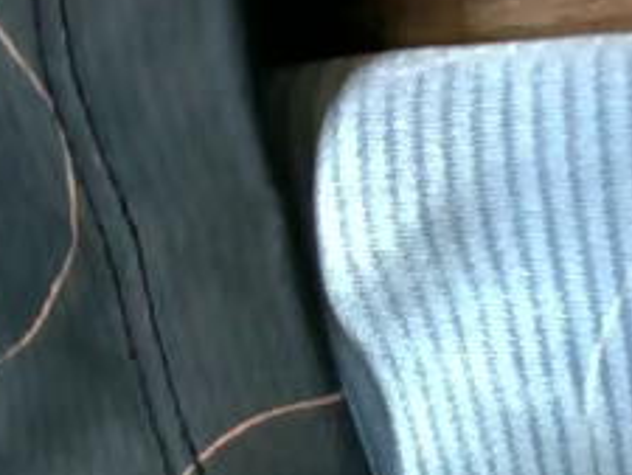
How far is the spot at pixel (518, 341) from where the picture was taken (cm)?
about 7.5 cm
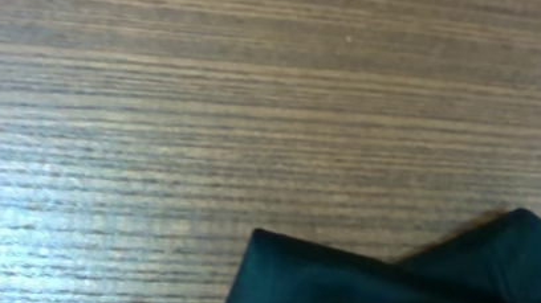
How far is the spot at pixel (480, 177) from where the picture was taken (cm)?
about 12.4 cm
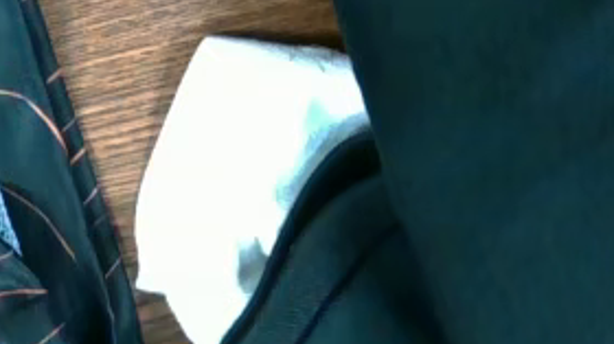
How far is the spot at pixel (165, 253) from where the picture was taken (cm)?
about 15.0 cm
